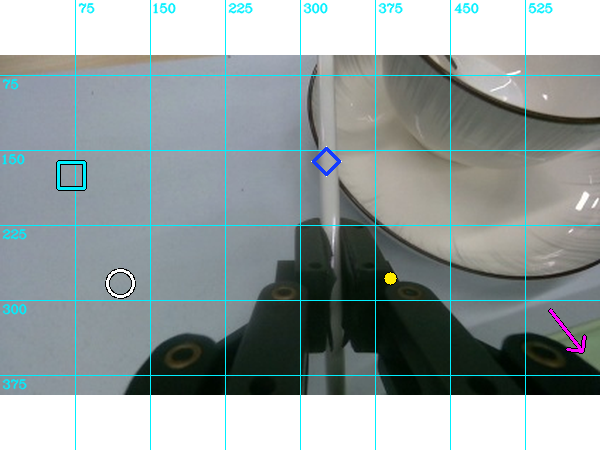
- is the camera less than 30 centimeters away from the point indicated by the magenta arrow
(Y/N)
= Y
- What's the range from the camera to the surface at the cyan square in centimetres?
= 16.5
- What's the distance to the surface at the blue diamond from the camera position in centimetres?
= 10.9
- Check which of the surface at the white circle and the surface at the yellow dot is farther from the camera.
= surface at the white circle
